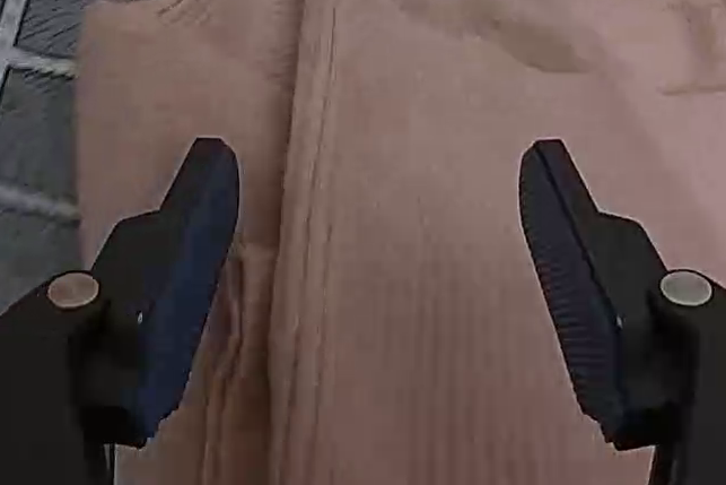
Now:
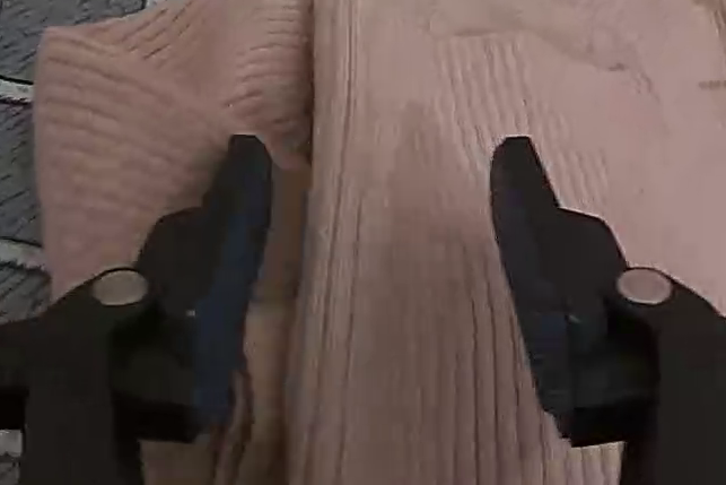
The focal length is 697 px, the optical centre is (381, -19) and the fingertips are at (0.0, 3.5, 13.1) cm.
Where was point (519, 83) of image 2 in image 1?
[494, 82]
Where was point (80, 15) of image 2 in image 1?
out of view
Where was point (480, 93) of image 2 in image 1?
[459, 84]
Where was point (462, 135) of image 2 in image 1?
[440, 119]
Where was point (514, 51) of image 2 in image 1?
[490, 52]
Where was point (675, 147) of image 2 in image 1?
[641, 148]
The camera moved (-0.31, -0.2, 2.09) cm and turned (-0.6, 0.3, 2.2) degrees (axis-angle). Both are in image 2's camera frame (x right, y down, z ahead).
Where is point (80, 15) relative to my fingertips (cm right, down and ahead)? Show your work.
Match in image 1: out of view, so can't triangulate
Estimated depth ≈ 15.7 cm
Right of the camera ≈ -7.3 cm
Down from the camera ≈ 0.8 cm
From the fingertips = (right, down, depth) - fingertips = (-7.3, 0.8, 15.7) - (0.0, 3.5, 13.1) = (-7.3, -2.7, 2.6) cm
Would closing now pinch that exact spot? no
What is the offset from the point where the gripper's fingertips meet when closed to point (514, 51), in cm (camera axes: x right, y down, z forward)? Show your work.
Match in image 1: (490, 52)
Lens distortion: small
Without the rotation = (490, 52) rotated by (0.6, -0.3, -2.2) degrees = (489, 40)
Disparity in x = 489 - 514 = -25 px
Pixels from centre = 489 - 381 = 108 px
Depth = (focal length · move right - pixels from centre · move ahead) / disparity = (697 · (-0.31) - 108 · 2.09) / (-25) = (-216.07 - 225.72) / (-25) = -441.79 / (-25) = 17.7 cm
Right of the camera = (x - centre x) · depth / focal length = (514 - 381) · 17.7 / 697 = 3.4 cm
Down from the camera = (y - centre y) · depth / focal length = (51 - (-19)) · 17.7 / 697 = 1.8 cm
From the fingertips = (right, down, depth) - fingertips = (3.4, 1.8, 17.7) - (0.0, 3.5, 13.1) = (3.4, -1.7, 4.6) cm
Would closing now pinch that exact spot? no
